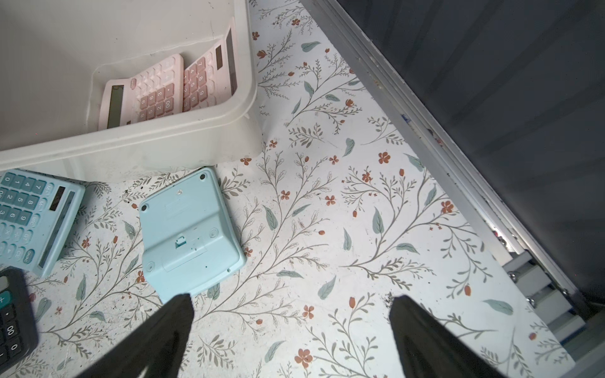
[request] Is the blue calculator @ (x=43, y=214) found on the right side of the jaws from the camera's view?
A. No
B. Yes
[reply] A.
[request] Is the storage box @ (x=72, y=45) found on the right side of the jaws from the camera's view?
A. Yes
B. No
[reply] B.
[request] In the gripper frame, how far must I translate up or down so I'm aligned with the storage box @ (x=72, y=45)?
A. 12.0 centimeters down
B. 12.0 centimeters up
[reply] B.
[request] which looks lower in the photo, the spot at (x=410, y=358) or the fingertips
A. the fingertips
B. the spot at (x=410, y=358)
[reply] B.
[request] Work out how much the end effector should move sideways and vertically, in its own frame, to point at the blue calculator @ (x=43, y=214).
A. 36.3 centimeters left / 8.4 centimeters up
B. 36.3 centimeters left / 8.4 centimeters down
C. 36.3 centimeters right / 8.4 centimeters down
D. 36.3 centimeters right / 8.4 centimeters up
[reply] B.
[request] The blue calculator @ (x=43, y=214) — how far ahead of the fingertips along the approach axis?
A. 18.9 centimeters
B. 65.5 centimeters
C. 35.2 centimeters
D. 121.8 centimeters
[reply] A.
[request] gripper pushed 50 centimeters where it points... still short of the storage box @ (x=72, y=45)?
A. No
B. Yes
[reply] A.
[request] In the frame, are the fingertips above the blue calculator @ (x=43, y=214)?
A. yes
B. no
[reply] B.
